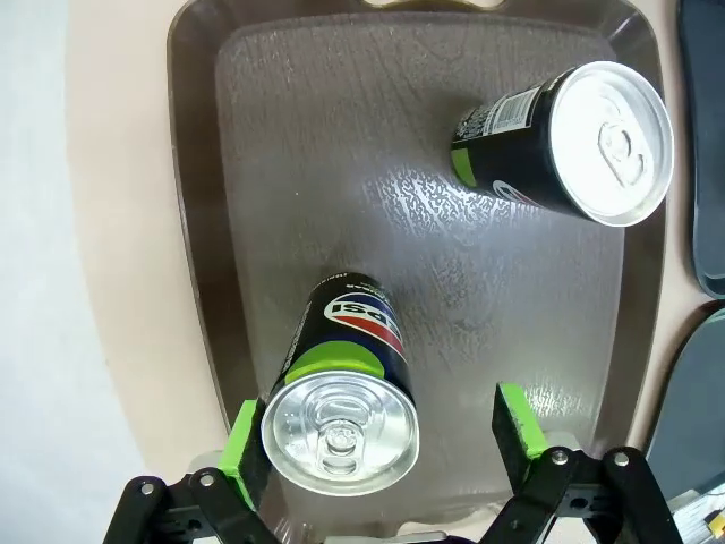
1. Depth comparison between the upright can at (x=341, y=423) and the brown tray at (x=341, y=204): which is farther?
brown tray
2. What is the range offset of pixel (x=136, y=253) behind pixel (x=562, y=158)? In inches, please.
4.8
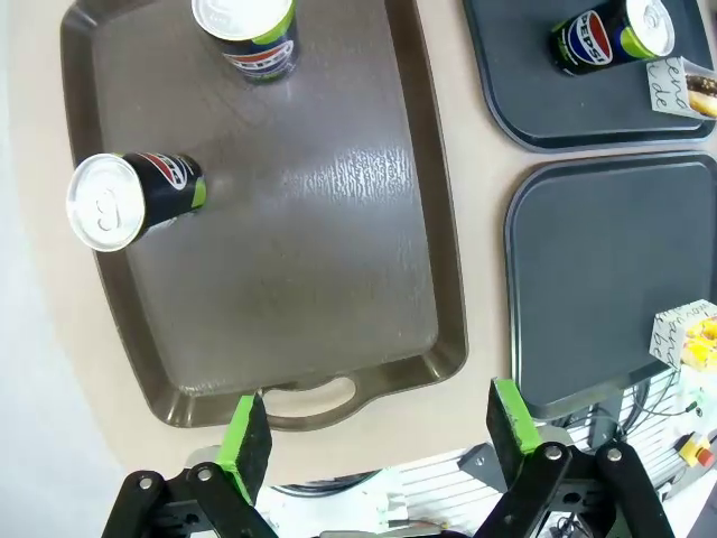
3. Depth comparison between pixel (x=426, y=427) and the cans at (x=129, y=201): which is farther?
pixel (x=426, y=427)
